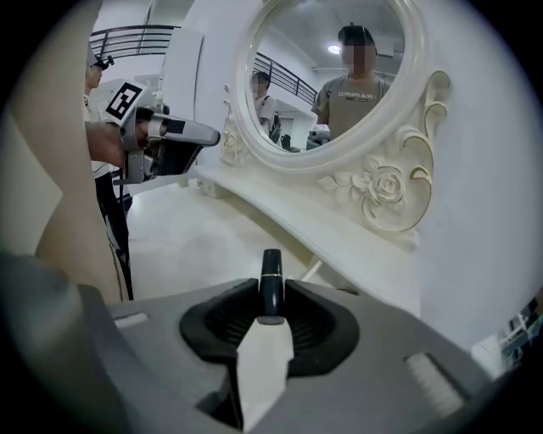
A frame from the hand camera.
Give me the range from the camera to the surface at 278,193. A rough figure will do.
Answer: The camera is 33 cm from the surface at 278,193.
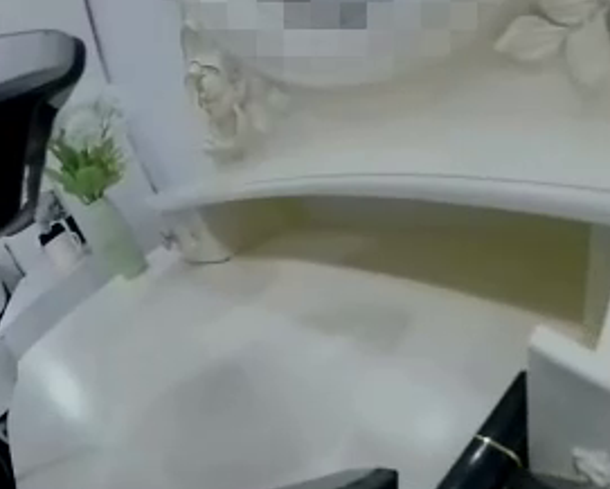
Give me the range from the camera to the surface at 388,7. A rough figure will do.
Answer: The camera is 23 cm from the surface at 388,7.
